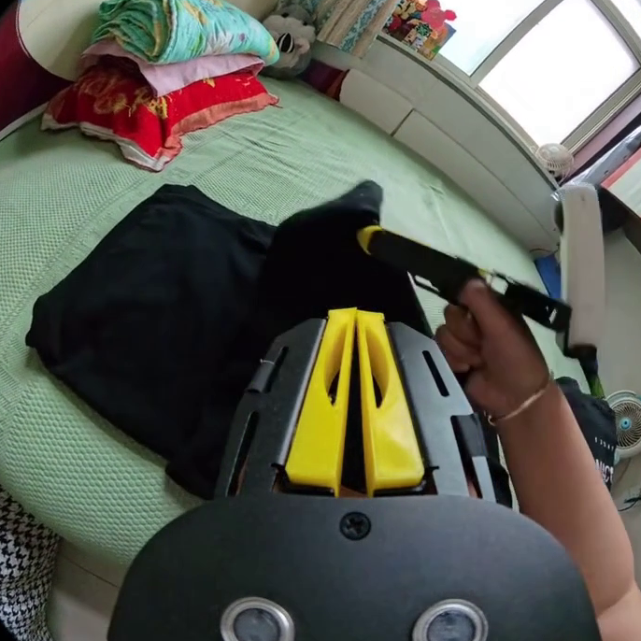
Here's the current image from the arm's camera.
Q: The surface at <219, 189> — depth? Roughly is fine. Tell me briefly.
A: Roughly 45 centimeters.
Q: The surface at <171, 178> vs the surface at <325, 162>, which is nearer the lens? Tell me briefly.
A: The surface at <171, 178>.
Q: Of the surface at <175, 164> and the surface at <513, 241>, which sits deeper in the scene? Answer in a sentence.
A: The farther one is the surface at <513, 241>.
